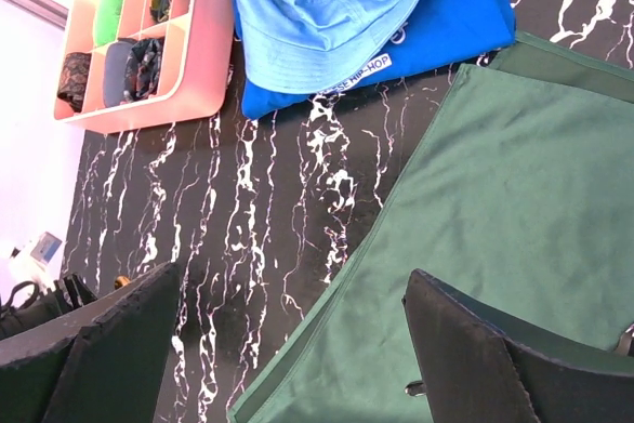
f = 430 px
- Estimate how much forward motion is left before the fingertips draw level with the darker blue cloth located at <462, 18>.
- 0.288 meters
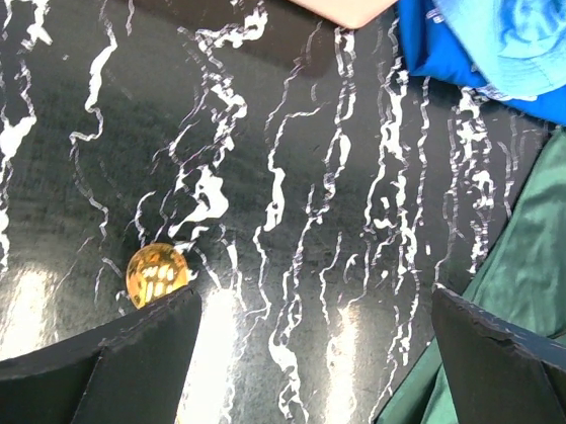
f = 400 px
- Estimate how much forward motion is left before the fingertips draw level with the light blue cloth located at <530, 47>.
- 0.373 meters
